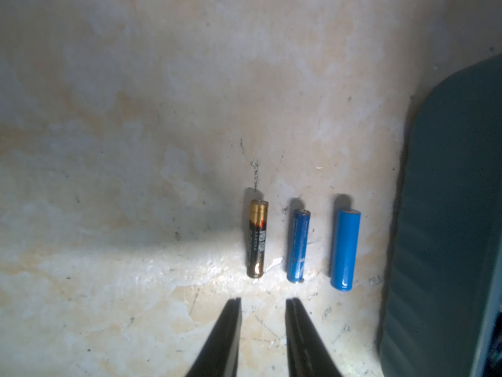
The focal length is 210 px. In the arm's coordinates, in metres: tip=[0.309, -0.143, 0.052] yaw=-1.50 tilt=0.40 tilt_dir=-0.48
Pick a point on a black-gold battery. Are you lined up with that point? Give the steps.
Black-gold battery: pixel (258, 208)
Going straight down, the gripper lands at: (259, 273)
Gap right in the image ≈ 0.000 m
Gap up in the image ≈ 0.036 m
Image right, in the arm's axes = (cos(yaw), sin(yaw)) = (cos(-1.50), sin(-1.50)) = (0.071, -0.997)
Image up, in the arm's axes = (-sin(yaw), cos(yaw)) = (0.997, 0.071)
Move = gap right × image right + gap up × image up = 0.000 × (0.071, -0.997) + 0.036 × (0.997, 0.071) = (0.036, 0.003) m
New position = tip + move = (0.309, -0.143) + (0.036, 0.003) = (0.345, -0.140) m
Length of the move = √(0.036² + 0.003²) = 0.036 m
Lined up (within 0.02 m)? 0.036 ≥ 0.02, so no
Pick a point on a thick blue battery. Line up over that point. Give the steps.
Thick blue battery: pixel (348, 216)
Going straight down, the gripper lands at: (259, 273)
Gap right in the image ≈ 0.054 m
Gap up in the image ≈ 0.030 m
Image right, in the arm's axes = (cos(yaw), sin(yaw)) = (cos(-1.50), sin(-1.50)) = (0.071, -0.997)
Image up, in the arm's axes = (-sin(yaw), cos(yaw)) = (0.997, 0.071)
Move = gap right × image right + gap up × image up = 0.054 × (0.071, -0.997) + 0.030 × (0.997, 0.071) = (0.034, -0.052) m
New position = tip + move = (0.309, -0.143) + (0.034, -0.052) = (0.343, -0.195) m
Length of the move = √(0.034² + (-0.052)²) = 0.062 m
Lined up to begin with (within 0.02 m)? 0.062 ≥ 0.02, so no
